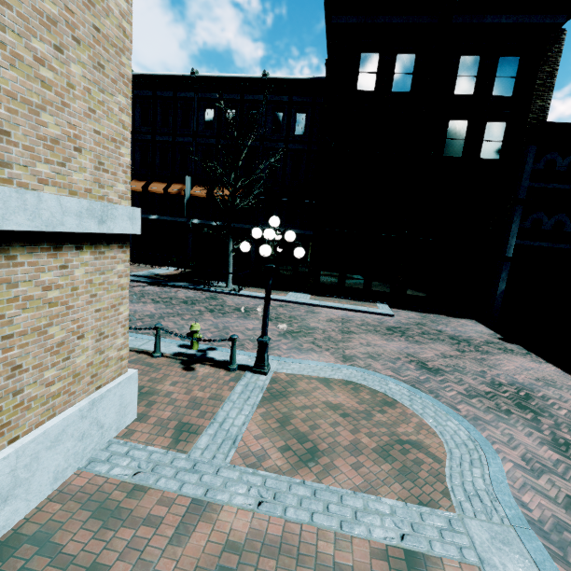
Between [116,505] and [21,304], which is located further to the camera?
[116,505]

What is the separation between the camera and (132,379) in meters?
4.94

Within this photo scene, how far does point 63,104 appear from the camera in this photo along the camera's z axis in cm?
332

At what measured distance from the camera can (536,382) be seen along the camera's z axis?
8.58m

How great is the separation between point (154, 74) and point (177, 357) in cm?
2210

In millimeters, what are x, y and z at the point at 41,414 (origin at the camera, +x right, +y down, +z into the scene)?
(-2839, 1511, 3528)

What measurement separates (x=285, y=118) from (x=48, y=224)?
67.6ft

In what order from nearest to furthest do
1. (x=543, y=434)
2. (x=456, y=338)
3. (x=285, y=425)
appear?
(x=285, y=425), (x=543, y=434), (x=456, y=338)

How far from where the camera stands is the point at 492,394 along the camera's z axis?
7551 millimetres

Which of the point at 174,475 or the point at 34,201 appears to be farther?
the point at 174,475

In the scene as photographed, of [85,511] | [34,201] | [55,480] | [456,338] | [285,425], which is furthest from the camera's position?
[456,338]

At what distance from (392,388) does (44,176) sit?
7.53m

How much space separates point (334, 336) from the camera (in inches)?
429

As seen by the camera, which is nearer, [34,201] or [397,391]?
[34,201]

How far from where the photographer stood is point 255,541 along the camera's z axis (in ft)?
10.8

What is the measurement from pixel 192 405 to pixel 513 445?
6119 mm

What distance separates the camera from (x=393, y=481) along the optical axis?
4291 mm

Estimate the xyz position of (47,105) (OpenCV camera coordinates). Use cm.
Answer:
(-247, -186, 314)

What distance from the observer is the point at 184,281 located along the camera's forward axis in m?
17.9

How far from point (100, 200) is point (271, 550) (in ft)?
15.2

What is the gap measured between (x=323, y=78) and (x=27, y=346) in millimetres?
21659

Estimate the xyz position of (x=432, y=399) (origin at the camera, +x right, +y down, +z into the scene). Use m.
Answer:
(3.42, 2.66, 6.88)

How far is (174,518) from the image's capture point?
137 inches
